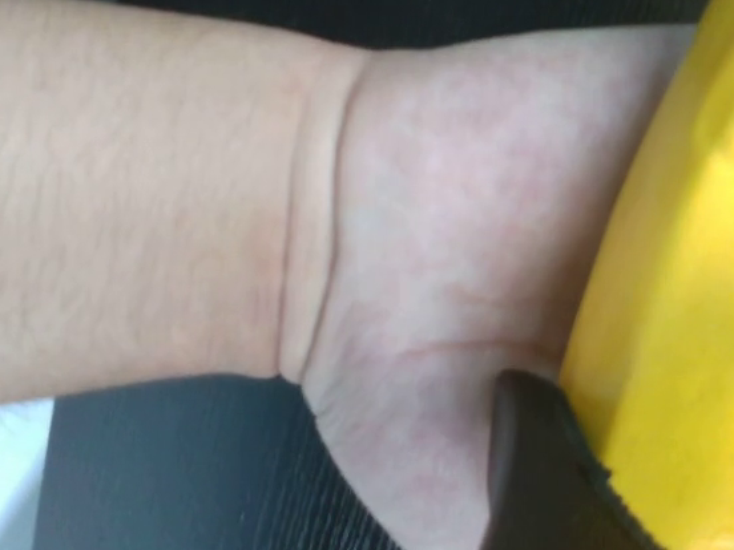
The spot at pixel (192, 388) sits 0.409 m from the camera.
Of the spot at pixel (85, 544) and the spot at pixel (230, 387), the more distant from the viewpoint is the spot at pixel (85, 544).
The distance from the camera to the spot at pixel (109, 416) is 0.431 m.
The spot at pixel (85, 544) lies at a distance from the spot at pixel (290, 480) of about 0.150 m.
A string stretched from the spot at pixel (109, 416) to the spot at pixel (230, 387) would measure 0.079 m.
